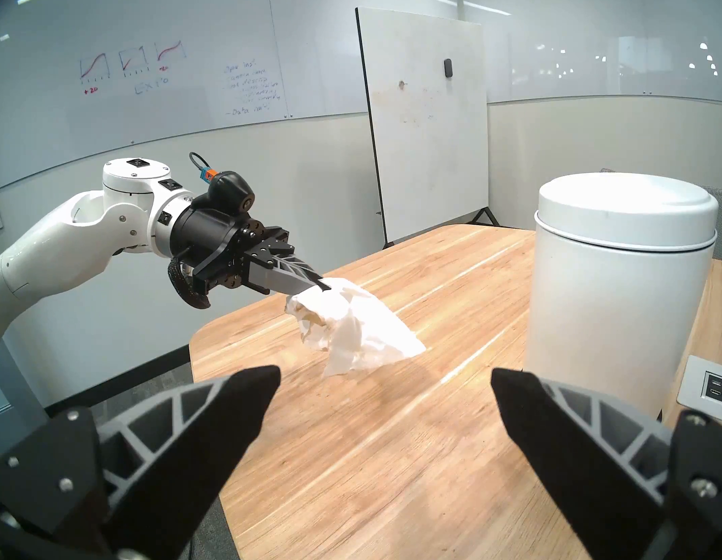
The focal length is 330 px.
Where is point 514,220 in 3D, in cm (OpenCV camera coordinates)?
(138.3, -55.2, 285.4)

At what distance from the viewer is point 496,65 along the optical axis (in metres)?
2.484

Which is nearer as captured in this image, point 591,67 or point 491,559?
point 491,559

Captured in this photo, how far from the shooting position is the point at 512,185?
2768 mm

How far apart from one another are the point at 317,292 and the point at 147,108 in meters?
1.768

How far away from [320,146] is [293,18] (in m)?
0.763

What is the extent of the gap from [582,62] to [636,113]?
53.1cm

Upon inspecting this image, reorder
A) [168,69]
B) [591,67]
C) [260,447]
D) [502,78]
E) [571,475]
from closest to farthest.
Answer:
[571,475] < [260,447] < [168,69] < [591,67] < [502,78]

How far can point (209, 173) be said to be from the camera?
1.084 feet

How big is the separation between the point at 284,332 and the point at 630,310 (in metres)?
0.563

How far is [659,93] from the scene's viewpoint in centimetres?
165.1

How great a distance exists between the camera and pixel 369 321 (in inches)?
13.36

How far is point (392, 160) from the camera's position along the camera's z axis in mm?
2144

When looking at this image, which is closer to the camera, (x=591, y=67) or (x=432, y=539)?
(x=432, y=539)

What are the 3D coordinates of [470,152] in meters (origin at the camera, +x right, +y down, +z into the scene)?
(0.895, -1.057, 2.601)

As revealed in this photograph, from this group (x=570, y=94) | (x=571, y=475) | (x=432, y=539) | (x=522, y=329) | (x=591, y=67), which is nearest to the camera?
(x=571, y=475)

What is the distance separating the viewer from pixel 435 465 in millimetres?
338

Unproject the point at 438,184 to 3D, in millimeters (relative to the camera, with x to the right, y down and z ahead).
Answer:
(586, -737, 2464)

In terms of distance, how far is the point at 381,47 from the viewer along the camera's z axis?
6.098ft

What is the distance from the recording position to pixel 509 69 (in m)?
2.419

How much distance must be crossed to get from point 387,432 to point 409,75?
88.70 inches

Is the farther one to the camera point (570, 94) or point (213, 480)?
point (570, 94)

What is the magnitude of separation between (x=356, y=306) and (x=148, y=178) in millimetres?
266
